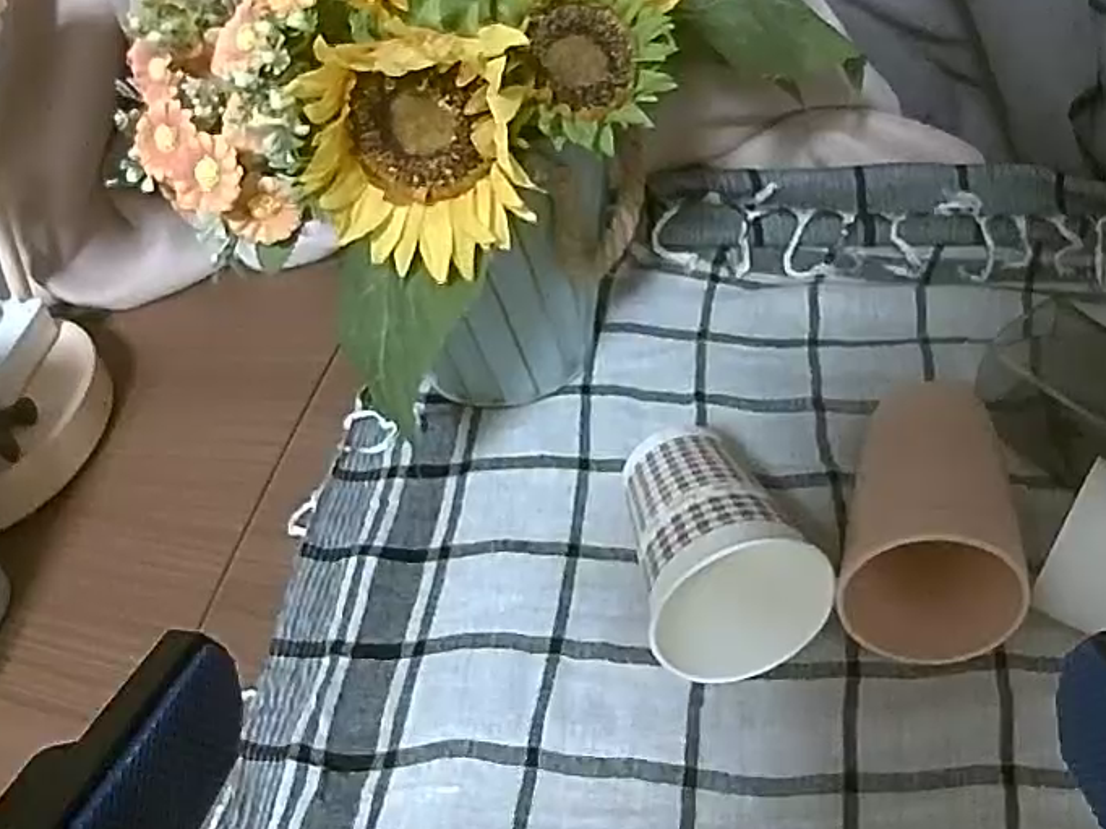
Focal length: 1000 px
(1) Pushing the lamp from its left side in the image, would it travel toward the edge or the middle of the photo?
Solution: The middle.
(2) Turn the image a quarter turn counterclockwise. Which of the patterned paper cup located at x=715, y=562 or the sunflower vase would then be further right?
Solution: The patterned paper cup.
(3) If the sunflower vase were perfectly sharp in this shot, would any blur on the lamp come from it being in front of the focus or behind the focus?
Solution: Behind the focus.
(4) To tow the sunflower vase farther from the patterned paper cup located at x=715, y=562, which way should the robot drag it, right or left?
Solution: Left.
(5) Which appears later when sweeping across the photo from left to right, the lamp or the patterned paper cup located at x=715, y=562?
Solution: The patterned paper cup.
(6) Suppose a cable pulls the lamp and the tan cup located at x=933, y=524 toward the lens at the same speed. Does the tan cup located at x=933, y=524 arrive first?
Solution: Yes.
